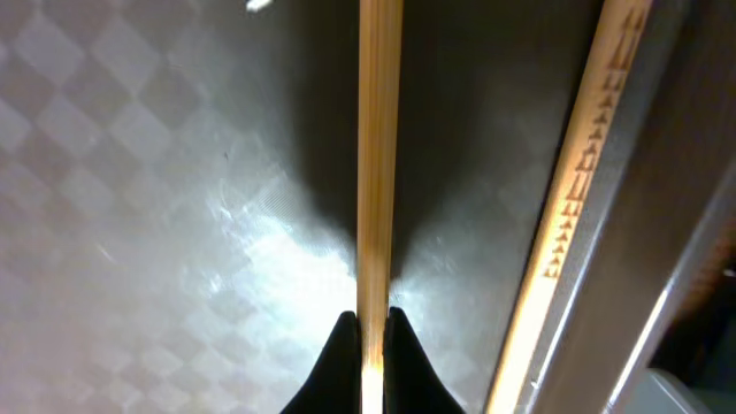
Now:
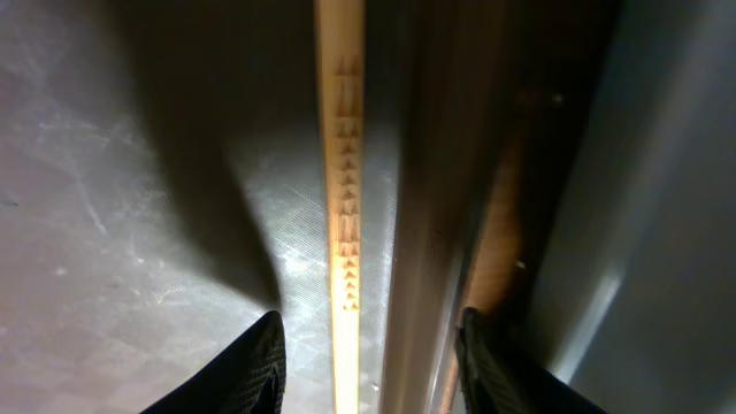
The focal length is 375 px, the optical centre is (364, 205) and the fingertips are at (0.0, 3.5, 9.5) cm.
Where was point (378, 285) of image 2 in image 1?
[583, 255]
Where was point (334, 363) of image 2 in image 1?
[505, 348]
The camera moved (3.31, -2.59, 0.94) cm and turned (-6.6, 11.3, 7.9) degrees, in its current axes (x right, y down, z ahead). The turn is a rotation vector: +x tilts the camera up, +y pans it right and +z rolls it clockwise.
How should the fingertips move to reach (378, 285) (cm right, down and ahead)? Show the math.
Same point in image 1: (583, 255)
Lens distortion: small
With the camera's turn undone = (583, 255) rotated by (6.6, -11.3, -7.9) degrees = (494, 186)
Disparity in x = 494 - 378 = 116 px
Pixels from centre = 494 - 364 = 130 px
Depth = (focal length × move right - pixels from centre × move ahead) / disparity = (375 × 3.31 - 130 × 0.94) / 116 = (1241.25 - 122.2) / 116 = 1119.05 / 116 = 9.6 cm
Right of the camera = (x - centre x) × depth / focal length = (378 - 364) × 9.6 / 375 = 0.4 cm
Down from the camera = (y - centre y) × depth / focal length = (285 - 205) × 9.6 / 375 = 2.0 cm
From the fingertips = (right, down, depth) - fingertips = (0.4, 2.0, 9.6) - (0.0, 3.5, 9.5) = (0.4, -1.5, 0.1) cm
If I closed now, would that point be between the fingertips? maybe
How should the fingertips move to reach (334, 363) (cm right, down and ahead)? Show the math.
Same point in image 1: (505, 348)
Lens distortion: small
With the camera's turn undone = (505, 348) rotated by (6.6, -11.3, -7.9) degrees = (436, 280)
Disparity in x = 436 - 334 = 102 px
Pixels from centre = 436 - 364 = 72 px
Depth = (focal length × move right - pixels from centre × move ahead) / disparity = (375 × 3.31 - 72 × 0.94) / 102 = (1241.25 - 67.68) / 102 = 1173.57 / 102 = 11.5 cm
Right of the camera = (x - centre x) × depth / focal length = (334 - 364) × 11.5 / 375 = -0.9 cm
Down from the camera = (y - centre y) × depth / focal length = (363 - 205) × 11.5 / 375 = 4.8 cm
From the fingertips = (right, down, depth) - fingertips = (-0.9, 4.8, 11.5) - (0.0, 3.5, 9.5) = (-0.9, 1.3, 2.0) cm
If I closed now, would that point be between the fingertips? no
